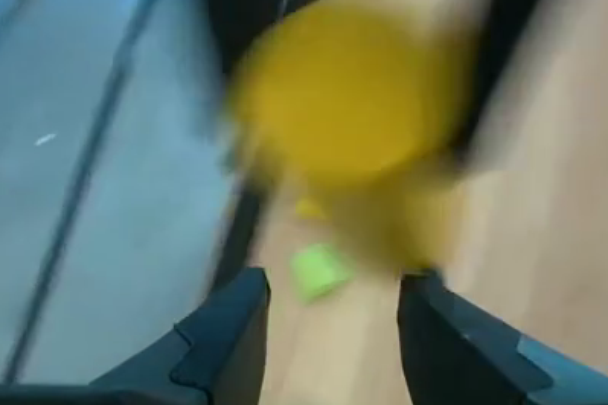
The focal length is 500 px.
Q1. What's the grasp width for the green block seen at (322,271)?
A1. About 3.3 centimeters.

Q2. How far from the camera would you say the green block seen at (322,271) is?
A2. 33.3 centimeters or so.

